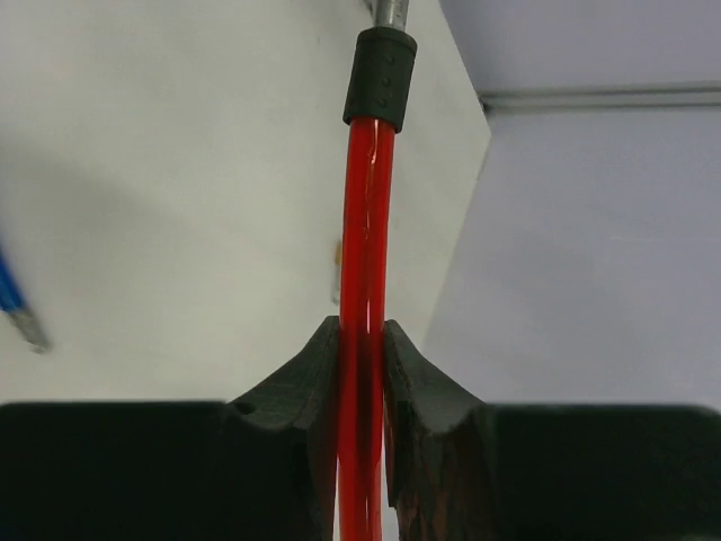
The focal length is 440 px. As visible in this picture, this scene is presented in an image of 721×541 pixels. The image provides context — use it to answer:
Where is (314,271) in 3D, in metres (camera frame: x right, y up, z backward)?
(-0.053, 0.005, -0.469)

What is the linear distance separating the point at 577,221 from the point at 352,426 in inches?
26.04

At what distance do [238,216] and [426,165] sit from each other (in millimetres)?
334

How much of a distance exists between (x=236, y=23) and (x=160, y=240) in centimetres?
17.7

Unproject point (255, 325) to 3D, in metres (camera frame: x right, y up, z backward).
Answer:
(-0.102, -0.046, -0.413)

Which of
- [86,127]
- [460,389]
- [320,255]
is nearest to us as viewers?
[460,389]

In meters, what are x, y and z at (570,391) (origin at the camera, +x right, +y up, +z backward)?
(0.284, -0.160, -0.605)

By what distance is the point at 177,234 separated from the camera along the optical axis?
331 millimetres

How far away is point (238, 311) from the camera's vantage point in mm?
394

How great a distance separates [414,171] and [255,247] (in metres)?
0.287

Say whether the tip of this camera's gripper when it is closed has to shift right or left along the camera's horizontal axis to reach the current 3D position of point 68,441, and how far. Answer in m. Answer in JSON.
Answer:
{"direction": "left", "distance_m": 0.022}

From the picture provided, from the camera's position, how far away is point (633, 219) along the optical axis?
641 millimetres

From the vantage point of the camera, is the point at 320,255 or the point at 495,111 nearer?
the point at 320,255

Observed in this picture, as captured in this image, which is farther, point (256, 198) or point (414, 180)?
point (414, 180)

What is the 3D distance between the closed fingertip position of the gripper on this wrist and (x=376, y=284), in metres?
0.032

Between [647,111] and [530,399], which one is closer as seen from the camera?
[530,399]

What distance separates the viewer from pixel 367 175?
120 millimetres

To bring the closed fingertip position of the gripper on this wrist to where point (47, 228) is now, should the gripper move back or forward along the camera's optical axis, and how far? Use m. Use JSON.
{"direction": "forward", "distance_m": 0.111}

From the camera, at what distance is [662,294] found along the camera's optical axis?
590 millimetres

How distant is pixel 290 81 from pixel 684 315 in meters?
0.563

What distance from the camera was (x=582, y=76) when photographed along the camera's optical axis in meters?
0.693

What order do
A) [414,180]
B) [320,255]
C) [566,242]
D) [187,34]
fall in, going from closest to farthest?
[187,34]
[320,255]
[414,180]
[566,242]

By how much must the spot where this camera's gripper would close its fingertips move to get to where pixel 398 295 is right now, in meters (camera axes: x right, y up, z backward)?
(0.049, -0.010, -0.480)

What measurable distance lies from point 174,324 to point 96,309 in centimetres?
6.1

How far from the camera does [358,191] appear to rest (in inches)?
4.74

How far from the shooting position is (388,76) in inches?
4.70

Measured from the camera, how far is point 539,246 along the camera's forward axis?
69.7cm
